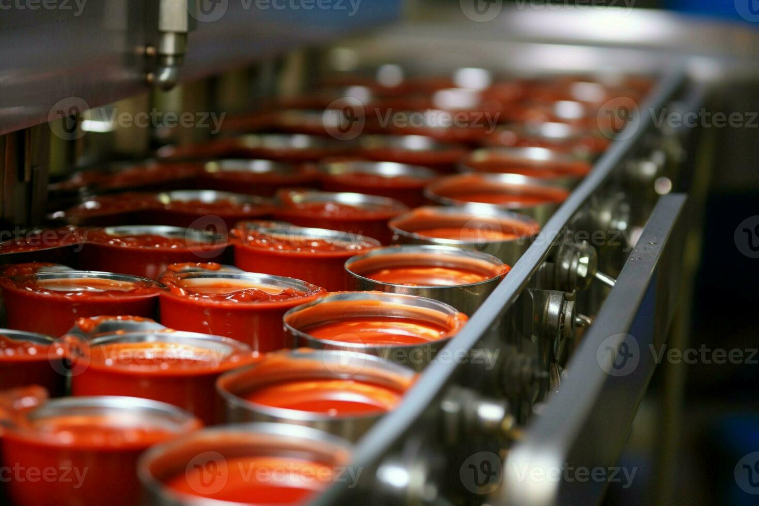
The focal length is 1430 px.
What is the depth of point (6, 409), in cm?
51.4
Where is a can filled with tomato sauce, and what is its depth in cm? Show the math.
Position in the image: (316, 391)
Endpoints: (219, 392), (412, 383)
Apparent size = √((412 - 219)² + (392 - 383)²) = 193 px
Physical size ≈ 7.5 cm
Distance from the camera = focal length × physical size / apparent size = 1430 × 7.5 / 193 = 55.6 cm
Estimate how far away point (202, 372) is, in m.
0.545
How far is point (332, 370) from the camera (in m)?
0.565
